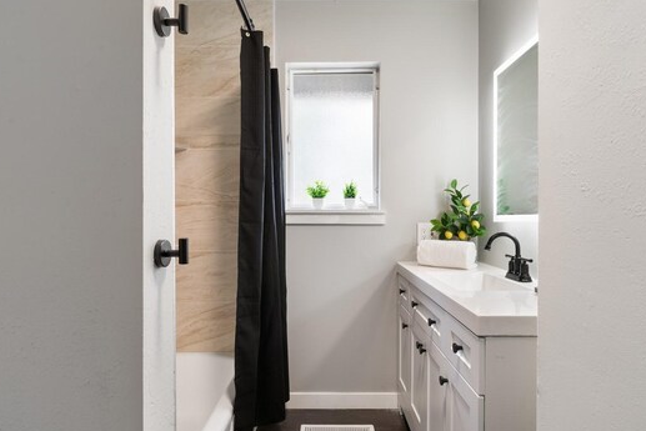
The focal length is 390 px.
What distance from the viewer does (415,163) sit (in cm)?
237

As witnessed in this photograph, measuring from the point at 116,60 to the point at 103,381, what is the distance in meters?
0.55

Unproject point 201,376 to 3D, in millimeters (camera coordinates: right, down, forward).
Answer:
(-674, 896, 2125)

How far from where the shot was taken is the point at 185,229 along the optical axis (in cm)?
230

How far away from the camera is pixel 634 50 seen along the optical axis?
503 mm

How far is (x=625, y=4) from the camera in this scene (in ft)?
1.71

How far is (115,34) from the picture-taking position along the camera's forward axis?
663 millimetres

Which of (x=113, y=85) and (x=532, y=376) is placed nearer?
(x=113, y=85)

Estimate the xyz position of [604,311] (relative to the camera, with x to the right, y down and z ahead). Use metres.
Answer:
(0.41, 0.14, 0.56)

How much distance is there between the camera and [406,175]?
2.37m

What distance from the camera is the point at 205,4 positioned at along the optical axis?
92.8 inches

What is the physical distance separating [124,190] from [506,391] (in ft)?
3.53

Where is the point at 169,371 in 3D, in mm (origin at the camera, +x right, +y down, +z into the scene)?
(-308, 313, 766)

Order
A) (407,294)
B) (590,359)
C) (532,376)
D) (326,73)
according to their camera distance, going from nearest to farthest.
(590,359) → (532,376) → (407,294) → (326,73)

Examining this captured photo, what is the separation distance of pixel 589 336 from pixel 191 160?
216cm

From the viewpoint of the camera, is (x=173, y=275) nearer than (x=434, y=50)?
Yes

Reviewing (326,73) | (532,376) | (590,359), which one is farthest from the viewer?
(326,73)

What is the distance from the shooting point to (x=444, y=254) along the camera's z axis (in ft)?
6.83

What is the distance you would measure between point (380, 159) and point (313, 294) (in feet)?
3.04

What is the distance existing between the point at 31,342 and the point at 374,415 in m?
2.01

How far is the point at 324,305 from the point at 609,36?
6.60 ft

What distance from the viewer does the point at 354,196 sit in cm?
240

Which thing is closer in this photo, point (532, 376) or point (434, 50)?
point (532, 376)
